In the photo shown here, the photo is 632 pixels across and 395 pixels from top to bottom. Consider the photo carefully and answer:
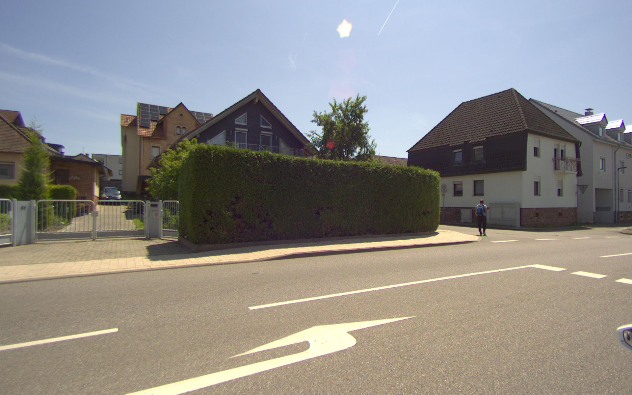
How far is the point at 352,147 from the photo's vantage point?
78.7 feet

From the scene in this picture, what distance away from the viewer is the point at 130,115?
44.4m

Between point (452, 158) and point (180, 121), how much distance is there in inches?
1329

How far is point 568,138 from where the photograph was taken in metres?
27.2

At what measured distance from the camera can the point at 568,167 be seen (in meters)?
27.8

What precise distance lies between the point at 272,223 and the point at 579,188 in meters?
33.4

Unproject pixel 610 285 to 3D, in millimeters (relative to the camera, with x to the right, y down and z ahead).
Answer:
(5333, 1495, 5908)

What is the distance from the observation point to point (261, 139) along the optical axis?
24.3 meters

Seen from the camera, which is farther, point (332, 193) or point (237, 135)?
point (237, 135)

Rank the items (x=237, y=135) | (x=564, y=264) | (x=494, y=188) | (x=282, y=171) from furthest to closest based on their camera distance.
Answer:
(x=494, y=188) → (x=237, y=135) → (x=282, y=171) → (x=564, y=264)

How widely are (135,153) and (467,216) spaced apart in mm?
41716

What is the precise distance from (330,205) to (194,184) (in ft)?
14.5

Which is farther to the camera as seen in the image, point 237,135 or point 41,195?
point 237,135

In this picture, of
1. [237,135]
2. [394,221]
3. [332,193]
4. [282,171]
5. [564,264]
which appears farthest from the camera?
[237,135]

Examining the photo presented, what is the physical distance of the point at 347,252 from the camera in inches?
352

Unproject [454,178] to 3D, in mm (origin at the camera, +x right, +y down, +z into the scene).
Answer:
(11898, -1775, 28275)

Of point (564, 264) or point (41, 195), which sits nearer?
point (564, 264)

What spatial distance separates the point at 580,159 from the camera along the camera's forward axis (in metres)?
30.7

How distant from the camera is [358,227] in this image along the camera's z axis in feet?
38.1

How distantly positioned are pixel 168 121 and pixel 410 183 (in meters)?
38.0

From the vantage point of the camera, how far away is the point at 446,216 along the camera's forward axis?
28919 millimetres

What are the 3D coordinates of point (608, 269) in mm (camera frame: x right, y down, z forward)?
(6525, 1498, 7280)

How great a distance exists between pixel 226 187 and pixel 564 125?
35.6 metres
